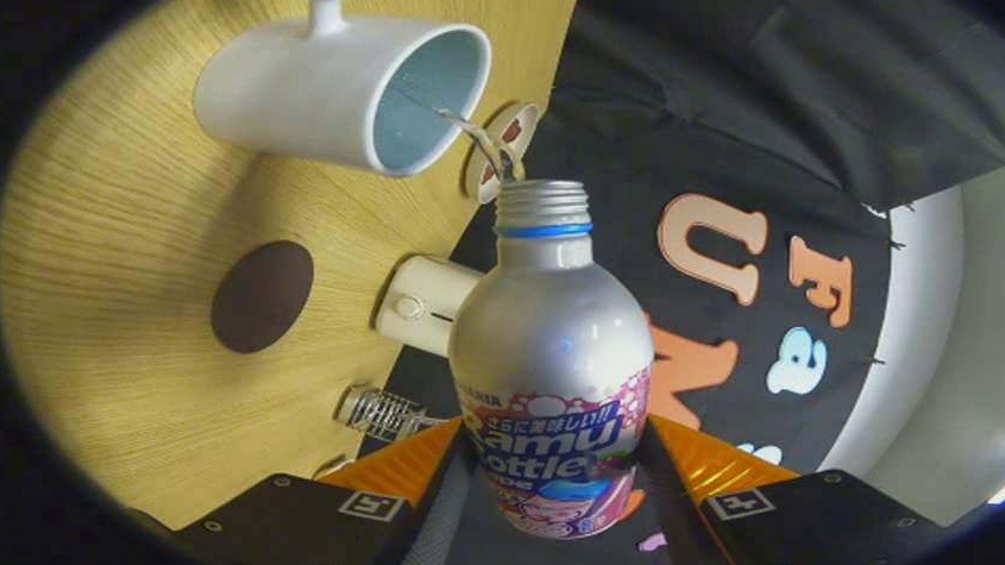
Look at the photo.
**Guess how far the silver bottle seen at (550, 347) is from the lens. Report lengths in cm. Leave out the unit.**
9.9

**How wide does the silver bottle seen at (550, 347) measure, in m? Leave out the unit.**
0.061

